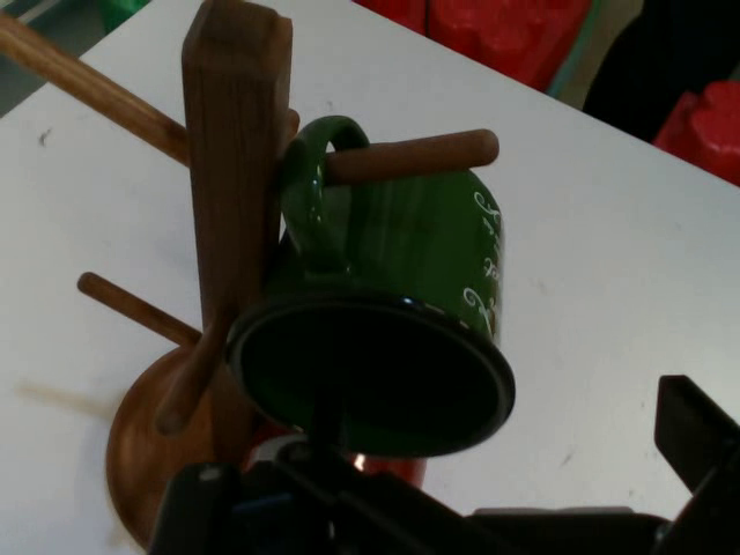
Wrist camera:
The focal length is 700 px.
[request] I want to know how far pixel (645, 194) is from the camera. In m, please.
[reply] 0.610 metres
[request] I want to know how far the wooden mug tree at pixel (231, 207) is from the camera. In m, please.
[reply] 0.206 metres
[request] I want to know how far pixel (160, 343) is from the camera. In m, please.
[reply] 0.469 metres
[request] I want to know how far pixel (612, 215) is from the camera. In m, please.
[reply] 0.591 metres
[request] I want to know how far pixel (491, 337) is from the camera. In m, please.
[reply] 0.201 metres
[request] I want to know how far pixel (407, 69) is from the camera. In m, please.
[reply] 0.656 metres
